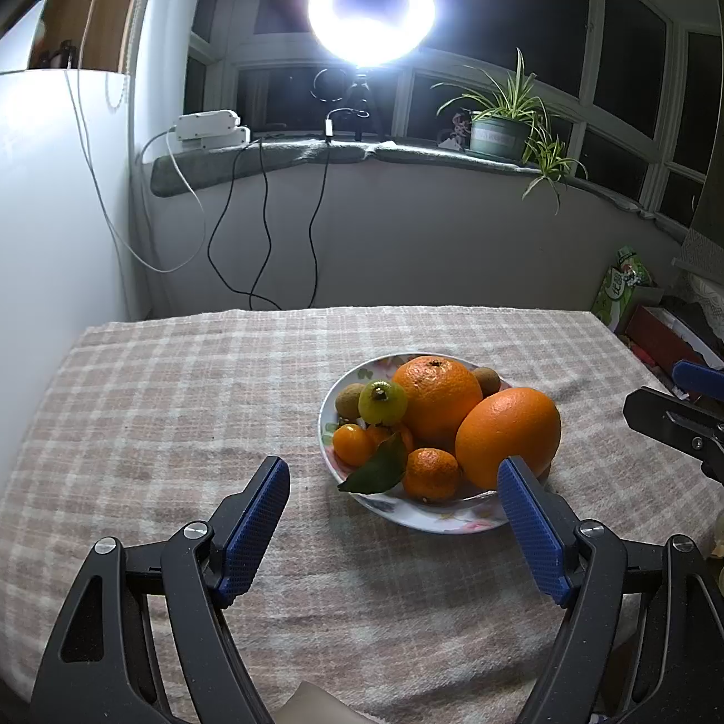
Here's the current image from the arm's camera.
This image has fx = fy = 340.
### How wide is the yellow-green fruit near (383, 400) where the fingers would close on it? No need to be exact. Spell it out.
Three centimetres.

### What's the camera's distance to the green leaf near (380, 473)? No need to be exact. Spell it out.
Twenty centimetres.

